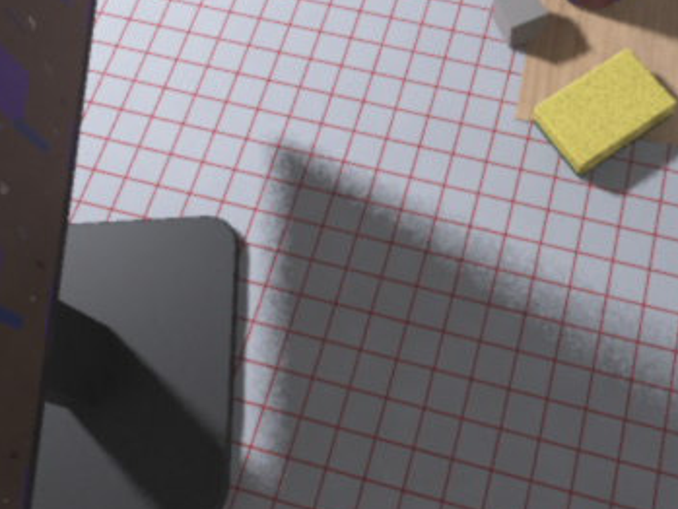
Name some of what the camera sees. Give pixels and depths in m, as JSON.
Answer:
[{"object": "block", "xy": [519, 14], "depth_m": 0.669}]

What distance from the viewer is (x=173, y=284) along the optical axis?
670 mm

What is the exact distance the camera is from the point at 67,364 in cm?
59.5

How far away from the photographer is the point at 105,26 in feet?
2.477

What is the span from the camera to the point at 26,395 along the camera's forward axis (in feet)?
1.703

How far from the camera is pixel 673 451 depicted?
1.967ft

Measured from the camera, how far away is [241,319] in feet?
2.186

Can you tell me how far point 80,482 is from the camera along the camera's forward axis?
64.0 centimetres
